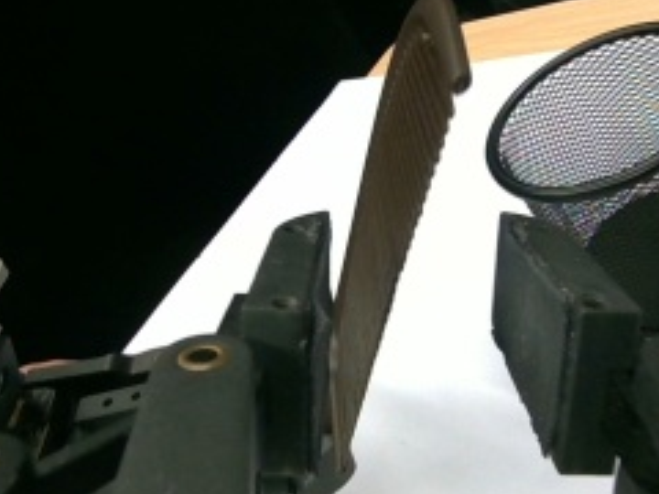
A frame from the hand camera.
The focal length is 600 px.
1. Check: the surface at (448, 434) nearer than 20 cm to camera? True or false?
false
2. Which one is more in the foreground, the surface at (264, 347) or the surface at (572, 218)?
Of the surface at (264, 347) and the surface at (572, 218), the shallower in depth is the surface at (264, 347).
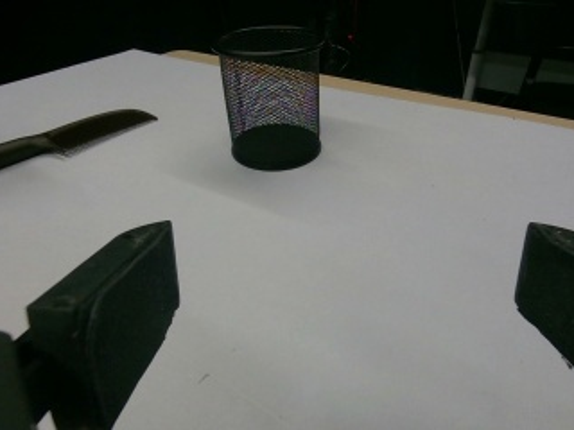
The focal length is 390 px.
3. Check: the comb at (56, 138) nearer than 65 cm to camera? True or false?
true
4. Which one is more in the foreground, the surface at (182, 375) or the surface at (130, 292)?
Of the surface at (182, 375) and the surface at (130, 292), the shallower in depth is the surface at (130, 292).
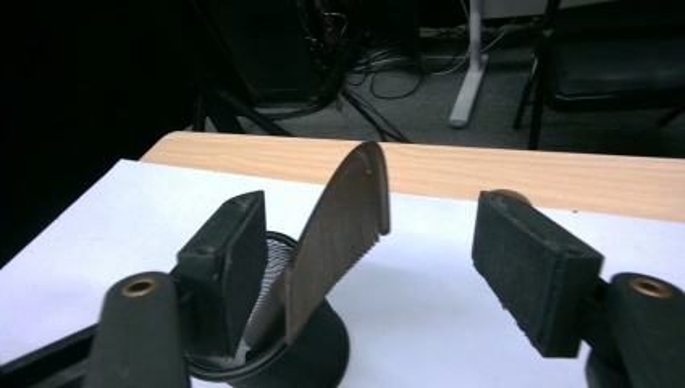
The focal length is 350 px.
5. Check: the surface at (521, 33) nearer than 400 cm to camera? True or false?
true
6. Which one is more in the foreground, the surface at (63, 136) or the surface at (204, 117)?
Of the surface at (63, 136) and the surface at (204, 117), the shallower in depth is the surface at (63, 136).
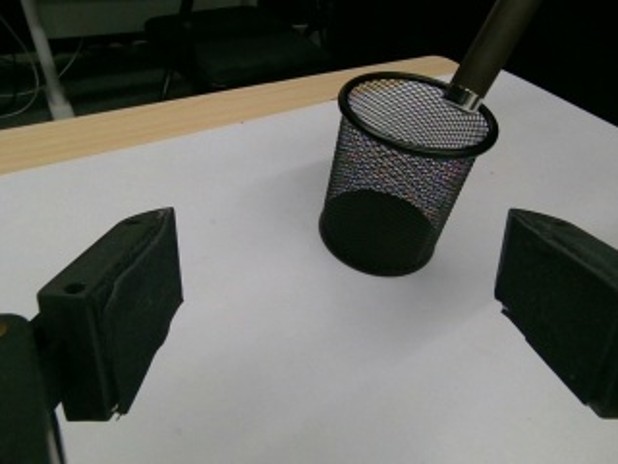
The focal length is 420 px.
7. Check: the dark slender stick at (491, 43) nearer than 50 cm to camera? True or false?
true
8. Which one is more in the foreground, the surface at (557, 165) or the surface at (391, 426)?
Of the surface at (557, 165) and the surface at (391, 426), the shallower in depth is the surface at (391, 426).
